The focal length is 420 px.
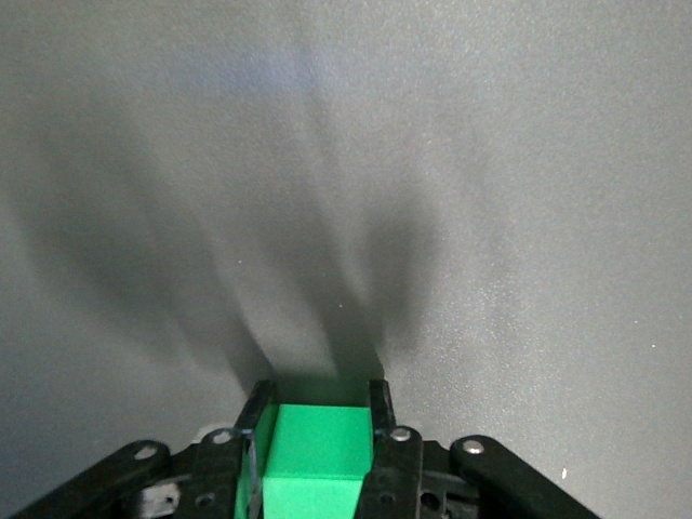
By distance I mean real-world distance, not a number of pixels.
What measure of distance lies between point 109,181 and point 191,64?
4.6 centimetres

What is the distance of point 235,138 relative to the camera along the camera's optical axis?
0.131 m

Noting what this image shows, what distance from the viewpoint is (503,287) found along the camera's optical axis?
0.144 m

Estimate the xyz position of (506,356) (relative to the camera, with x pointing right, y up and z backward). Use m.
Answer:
(0.058, -0.034, -0.153)

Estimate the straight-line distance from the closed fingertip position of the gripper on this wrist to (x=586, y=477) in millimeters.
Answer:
110

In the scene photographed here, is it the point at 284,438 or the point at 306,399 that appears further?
the point at 306,399

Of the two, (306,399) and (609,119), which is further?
(306,399)

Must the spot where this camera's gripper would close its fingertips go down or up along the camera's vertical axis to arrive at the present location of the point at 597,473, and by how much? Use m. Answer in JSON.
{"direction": "down", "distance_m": 0.022}

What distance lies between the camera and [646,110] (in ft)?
0.412

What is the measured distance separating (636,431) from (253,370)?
15.0 cm

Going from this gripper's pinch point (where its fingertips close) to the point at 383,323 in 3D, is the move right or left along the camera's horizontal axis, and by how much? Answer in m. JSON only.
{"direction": "right", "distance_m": 0.022}

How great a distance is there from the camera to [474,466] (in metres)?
0.102

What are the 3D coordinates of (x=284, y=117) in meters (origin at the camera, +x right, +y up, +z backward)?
(-0.020, 0.045, -0.129)

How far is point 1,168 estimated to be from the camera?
0.442 ft

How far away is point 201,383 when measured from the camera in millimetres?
158

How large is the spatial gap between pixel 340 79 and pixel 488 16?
0.150 feet

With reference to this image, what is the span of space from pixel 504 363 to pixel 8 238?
180 mm

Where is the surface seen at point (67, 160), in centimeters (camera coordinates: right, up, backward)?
(-9.1, 3.3, -13.4)

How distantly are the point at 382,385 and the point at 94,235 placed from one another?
113 mm

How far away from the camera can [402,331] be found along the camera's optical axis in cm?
15.0

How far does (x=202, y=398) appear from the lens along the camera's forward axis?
160 mm

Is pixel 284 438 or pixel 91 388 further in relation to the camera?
pixel 91 388

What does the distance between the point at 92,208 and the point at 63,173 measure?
1.4 cm

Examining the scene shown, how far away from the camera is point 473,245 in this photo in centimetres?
14.0

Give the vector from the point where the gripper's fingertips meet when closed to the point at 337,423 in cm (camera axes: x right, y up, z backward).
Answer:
(0.6, 0.7, 1.9)
